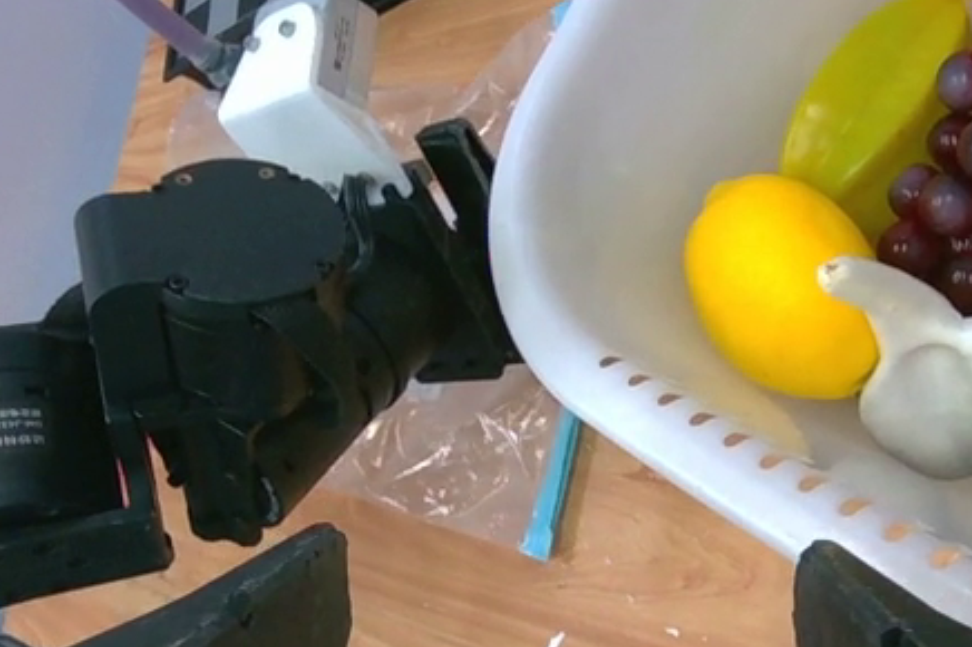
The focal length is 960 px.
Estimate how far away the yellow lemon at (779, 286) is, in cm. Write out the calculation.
True size: about 7.5 cm
Endpoints: (772, 174), (787, 394)
Size in pixels = sqrt((787 - 772)^2 + (394 - 174)^2) = 221 px
Distance = focal length * true size / size in pixels = 960 * 7.5 / 221 = 32.6 cm
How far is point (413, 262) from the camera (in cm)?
34.3
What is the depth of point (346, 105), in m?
0.32
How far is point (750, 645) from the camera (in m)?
0.38
